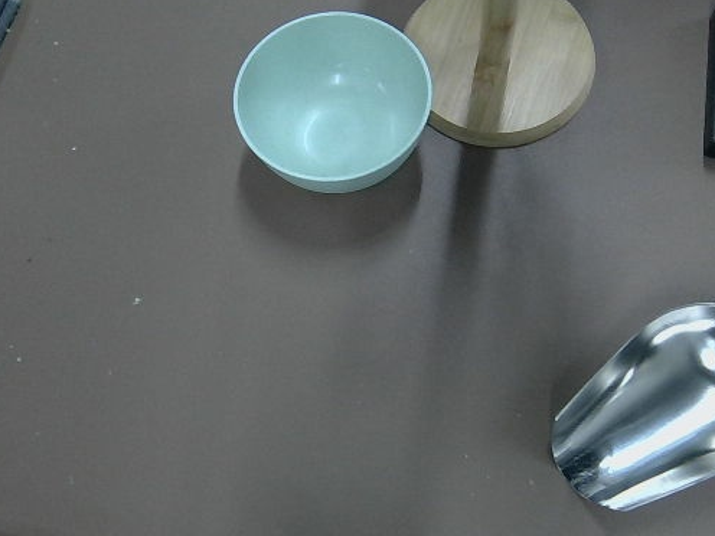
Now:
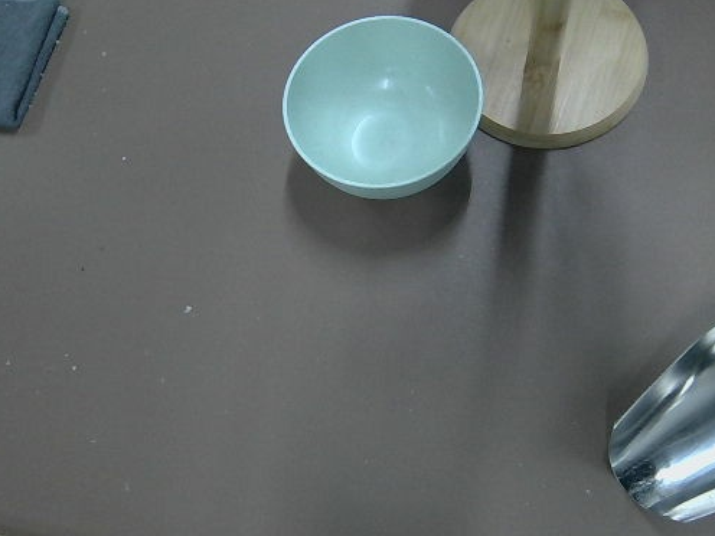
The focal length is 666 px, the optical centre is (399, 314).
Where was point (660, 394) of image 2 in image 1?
[601, 386]
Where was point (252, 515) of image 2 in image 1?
[199, 507]
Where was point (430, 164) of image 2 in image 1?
[381, 160]
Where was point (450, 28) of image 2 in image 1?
[403, 26]
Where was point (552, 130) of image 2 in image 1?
[502, 129]
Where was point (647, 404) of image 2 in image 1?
[589, 396]
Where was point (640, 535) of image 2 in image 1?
[581, 524]
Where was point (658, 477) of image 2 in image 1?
[599, 468]
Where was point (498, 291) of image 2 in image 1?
[447, 286]
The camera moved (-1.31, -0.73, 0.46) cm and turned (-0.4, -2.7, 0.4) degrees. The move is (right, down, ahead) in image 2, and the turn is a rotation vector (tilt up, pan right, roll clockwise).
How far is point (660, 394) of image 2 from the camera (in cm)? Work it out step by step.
Same point in image 1: (601, 386)
Lens distortion: small
Corrected for the turn = (601, 386) rotated by (0.4, 2.7, -0.4) degrees = (636, 381)
Disparity in x = 636 − 660 = -24 px
Pixels from centre = 636 − 399 = 237 px
Depth = (focal length × move right − pixels from centre × move ahead) ÷ disparity = (666 × (-1.31) − 237 × 0.46) ÷ (-24) = (-872.46 − 109.02) ÷ (-24) = -981.48 ÷ (-24) = 40.9 cm
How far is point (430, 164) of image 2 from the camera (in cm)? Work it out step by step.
Same point in image 1: (381, 160)
Lens distortion: small
Corrected for the turn = (381, 160) rotated by (0.4, 2.7, -0.4) degrees = (411, 155)
Disparity in x = 411 − 430 = -19 px
Pixels from centre = 411 − 399 = 12 px
Depth = (focal length × move right − pixels from centre × move ahead) ÷ disparity = (666 × (-1.31) − 12 × 0.46) ÷ (-19) = (-872.46 − 5.52) ÷ (-19) = -877.98 ÷ (-19) = 46.2 cm
